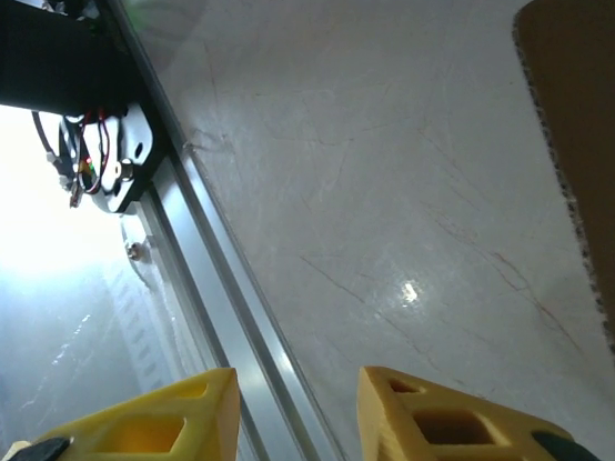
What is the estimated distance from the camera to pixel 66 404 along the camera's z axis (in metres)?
0.352

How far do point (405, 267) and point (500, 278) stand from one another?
0.030 m

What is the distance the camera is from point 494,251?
12.7 centimetres

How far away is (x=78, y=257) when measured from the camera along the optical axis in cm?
33.1

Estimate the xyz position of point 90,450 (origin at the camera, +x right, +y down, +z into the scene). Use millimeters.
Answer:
(-30, 31, 60)

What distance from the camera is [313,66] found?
0.171m

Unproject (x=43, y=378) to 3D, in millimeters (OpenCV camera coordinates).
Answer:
(-242, 136, 389)

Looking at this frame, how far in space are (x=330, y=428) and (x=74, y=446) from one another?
0.125 m

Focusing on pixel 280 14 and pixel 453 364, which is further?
pixel 280 14

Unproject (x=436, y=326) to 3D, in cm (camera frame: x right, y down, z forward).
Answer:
(4.1, 3.0, 13.9)

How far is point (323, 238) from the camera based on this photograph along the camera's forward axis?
0.556 ft

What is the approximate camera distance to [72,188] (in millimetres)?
319

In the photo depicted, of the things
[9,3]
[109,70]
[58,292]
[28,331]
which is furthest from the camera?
[28,331]

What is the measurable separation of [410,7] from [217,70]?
0.104 m

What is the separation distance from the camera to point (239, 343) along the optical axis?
0.199 metres

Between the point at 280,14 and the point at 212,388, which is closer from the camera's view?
the point at 212,388

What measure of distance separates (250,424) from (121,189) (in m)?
0.159

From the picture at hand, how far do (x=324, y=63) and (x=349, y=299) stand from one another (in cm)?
9.0

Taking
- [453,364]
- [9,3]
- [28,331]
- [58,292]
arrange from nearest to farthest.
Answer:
[453,364] → [9,3] → [58,292] → [28,331]

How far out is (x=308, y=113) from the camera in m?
0.173

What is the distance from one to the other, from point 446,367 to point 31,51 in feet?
0.846

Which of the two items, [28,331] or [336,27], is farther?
[28,331]

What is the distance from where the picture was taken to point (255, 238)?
195 millimetres
